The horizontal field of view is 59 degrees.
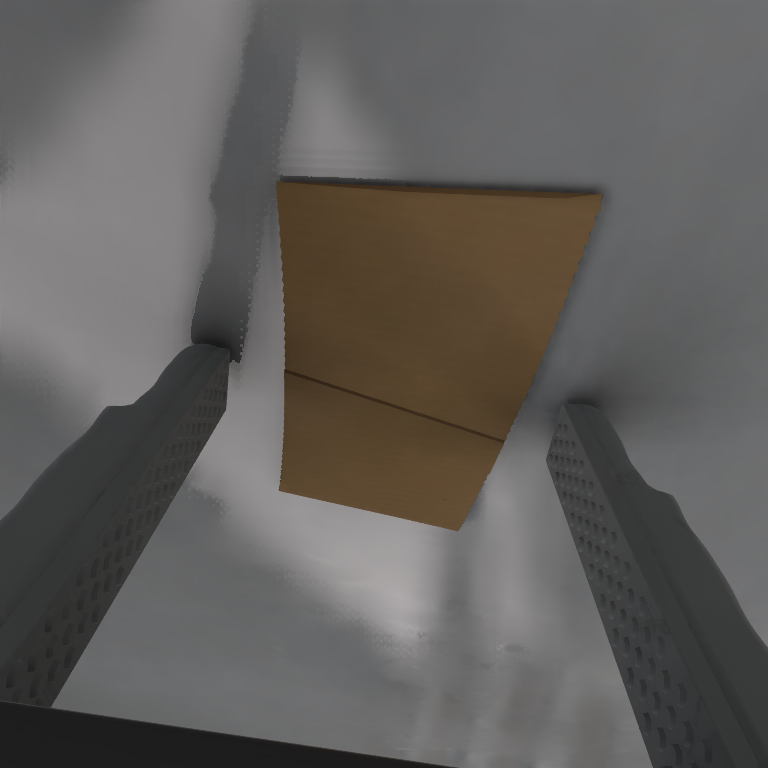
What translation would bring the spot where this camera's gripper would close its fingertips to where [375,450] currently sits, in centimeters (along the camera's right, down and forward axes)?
(-0.4, 1.3, 1.8)

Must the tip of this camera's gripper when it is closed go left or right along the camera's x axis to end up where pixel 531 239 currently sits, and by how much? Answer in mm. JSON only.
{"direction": "right", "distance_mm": 26}

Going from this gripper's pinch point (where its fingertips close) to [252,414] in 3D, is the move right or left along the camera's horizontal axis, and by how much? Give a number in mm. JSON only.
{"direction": "left", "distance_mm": 38}

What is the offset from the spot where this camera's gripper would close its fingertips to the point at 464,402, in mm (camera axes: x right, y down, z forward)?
(18, -1, -2)

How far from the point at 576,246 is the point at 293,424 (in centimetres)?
8.9

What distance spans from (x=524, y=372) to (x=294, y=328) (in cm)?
5.3

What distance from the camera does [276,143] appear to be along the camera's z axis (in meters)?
0.12

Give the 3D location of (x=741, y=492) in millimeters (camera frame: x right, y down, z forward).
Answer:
(99, 30, 188)

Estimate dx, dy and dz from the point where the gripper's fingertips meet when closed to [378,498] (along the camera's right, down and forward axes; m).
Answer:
(-0.004, 0.030, 0.039)

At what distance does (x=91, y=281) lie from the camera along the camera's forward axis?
0.15 metres

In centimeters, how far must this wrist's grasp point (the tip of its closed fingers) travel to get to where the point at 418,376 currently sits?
1.2

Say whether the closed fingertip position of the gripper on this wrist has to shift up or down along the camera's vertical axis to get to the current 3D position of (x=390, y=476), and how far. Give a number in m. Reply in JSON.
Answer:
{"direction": "down", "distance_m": 0.021}

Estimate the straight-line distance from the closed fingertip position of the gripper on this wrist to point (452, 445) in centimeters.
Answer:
2.3

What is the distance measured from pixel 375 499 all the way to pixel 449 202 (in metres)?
0.11

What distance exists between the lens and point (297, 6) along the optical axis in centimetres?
10.2

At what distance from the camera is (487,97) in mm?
109

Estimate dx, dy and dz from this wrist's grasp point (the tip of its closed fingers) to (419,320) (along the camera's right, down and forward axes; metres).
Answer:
(0.006, -0.019, -0.022)

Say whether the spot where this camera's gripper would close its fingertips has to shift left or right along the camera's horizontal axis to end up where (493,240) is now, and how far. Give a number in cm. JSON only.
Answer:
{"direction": "right", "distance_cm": 1.9}

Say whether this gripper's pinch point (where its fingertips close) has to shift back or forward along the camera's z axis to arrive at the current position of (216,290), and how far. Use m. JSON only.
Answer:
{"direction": "back", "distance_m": 0.019}

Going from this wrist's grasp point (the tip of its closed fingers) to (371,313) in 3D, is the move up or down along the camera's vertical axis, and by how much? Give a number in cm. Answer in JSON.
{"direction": "up", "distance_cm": 2.1}
